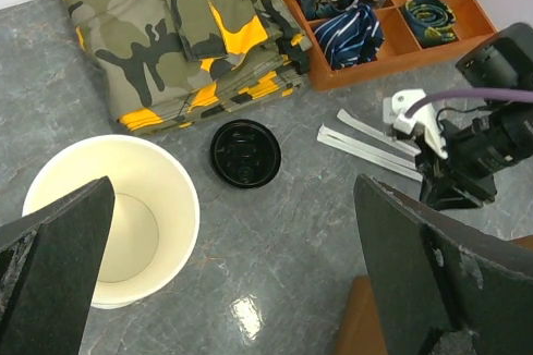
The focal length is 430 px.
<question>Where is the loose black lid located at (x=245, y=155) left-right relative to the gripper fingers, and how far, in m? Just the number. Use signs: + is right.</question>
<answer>+0.013</answer>
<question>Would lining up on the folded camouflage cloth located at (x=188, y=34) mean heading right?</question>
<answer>Nope.</answer>
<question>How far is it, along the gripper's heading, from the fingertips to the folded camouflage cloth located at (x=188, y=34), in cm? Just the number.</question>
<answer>36.9</answer>
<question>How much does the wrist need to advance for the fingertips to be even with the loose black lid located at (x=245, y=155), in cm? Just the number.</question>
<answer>24.2</answer>
